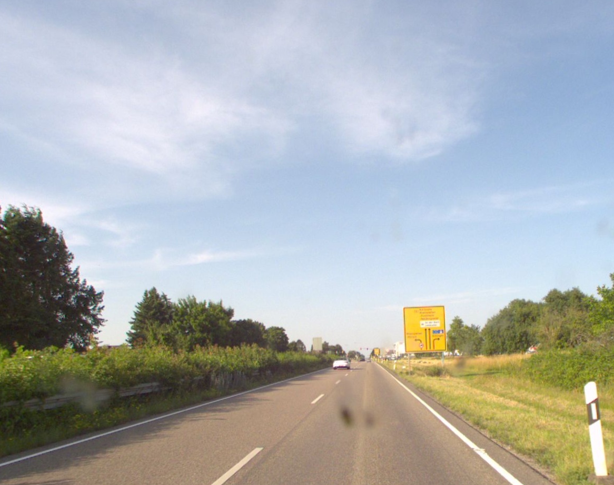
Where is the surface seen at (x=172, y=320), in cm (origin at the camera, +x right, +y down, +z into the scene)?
(-1977, 1189, 7854)

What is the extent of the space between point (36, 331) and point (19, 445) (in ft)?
115

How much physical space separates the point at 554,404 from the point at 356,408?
6.38 m

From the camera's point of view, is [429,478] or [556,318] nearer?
[429,478]

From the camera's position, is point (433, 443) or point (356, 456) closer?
point (356, 456)

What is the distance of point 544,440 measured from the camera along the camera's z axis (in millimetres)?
8068

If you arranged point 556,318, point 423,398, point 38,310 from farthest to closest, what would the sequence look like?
point 556,318 → point 38,310 → point 423,398

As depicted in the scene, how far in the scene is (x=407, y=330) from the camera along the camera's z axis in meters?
35.6

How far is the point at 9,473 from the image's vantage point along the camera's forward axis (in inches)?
274

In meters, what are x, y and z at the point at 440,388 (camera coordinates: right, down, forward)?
(5.99, 6.36, 21.52)

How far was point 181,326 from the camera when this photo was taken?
77.4 meters

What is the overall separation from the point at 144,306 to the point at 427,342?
5355cm

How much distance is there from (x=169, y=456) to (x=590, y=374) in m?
16.0

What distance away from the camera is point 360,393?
1943cm

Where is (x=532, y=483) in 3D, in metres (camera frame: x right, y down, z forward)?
(2.61, 2.71, 5.25)

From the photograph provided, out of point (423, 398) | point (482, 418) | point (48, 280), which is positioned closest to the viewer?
point (482, 418)

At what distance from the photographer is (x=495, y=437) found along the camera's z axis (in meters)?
8.72

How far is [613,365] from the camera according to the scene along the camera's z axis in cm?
1721

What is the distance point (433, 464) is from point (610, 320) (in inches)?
998

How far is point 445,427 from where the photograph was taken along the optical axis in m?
9.86

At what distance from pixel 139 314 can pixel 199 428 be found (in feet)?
232

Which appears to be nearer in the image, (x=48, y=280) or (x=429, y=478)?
(x=429, y=478)

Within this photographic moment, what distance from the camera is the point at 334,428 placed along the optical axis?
10239 mm
